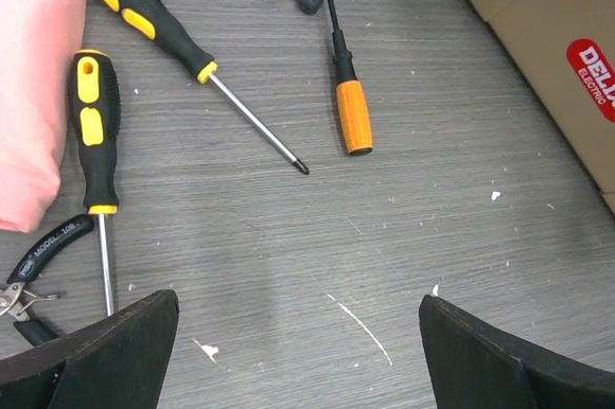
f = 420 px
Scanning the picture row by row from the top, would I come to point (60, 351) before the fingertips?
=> No.
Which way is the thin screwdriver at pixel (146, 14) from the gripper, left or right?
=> Left.
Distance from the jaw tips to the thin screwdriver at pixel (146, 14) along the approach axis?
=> 20.8 centimetres.
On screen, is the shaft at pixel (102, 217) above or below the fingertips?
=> Above.
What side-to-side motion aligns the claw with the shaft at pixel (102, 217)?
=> 12.7 centimetres to the left.
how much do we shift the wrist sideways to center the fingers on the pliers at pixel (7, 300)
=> 17.6 centimetres to the left.
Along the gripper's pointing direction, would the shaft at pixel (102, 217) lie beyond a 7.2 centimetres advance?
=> Yes.
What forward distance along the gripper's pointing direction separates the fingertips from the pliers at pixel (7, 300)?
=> 5.3 centimetres.
